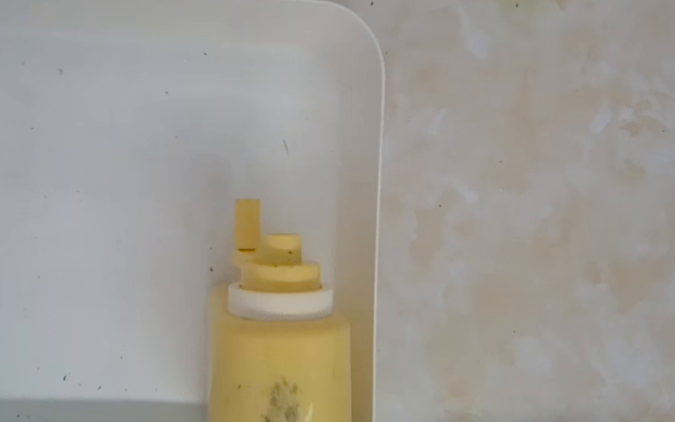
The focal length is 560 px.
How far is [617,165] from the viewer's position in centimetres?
29.2

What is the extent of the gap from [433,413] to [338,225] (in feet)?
0.299

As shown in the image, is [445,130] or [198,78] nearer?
[198,78]

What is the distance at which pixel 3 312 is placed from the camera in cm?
22.6

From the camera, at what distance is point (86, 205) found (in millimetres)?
233

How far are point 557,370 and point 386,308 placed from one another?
86 mm

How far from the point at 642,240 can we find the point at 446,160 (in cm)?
10.3

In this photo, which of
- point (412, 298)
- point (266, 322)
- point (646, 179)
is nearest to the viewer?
point (266, 322)

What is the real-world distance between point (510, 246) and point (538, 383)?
0.061 metres

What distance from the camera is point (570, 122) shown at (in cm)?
28.6

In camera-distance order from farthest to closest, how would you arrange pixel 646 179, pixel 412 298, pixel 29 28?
pixel 646 179
pixel 412 298
pixel 29 28

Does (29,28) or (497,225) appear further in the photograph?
(497,225)

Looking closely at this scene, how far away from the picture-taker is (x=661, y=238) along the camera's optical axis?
29.7 cm

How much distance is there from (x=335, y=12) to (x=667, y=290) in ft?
0.678

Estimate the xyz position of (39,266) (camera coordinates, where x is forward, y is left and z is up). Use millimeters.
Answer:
(229, 128, -22)

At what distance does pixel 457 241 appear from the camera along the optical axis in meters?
0.275

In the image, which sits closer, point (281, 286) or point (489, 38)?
point (281, 286)

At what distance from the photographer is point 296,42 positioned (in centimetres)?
25.0

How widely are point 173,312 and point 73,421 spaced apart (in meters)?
0.059

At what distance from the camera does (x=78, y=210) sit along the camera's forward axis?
0.232 metres

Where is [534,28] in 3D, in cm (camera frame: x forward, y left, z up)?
(28.1, -9.3, 8.4)

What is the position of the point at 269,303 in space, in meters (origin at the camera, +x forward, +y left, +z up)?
(0.176, 0.022, -0.026)

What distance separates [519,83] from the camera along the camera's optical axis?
0.280 metres
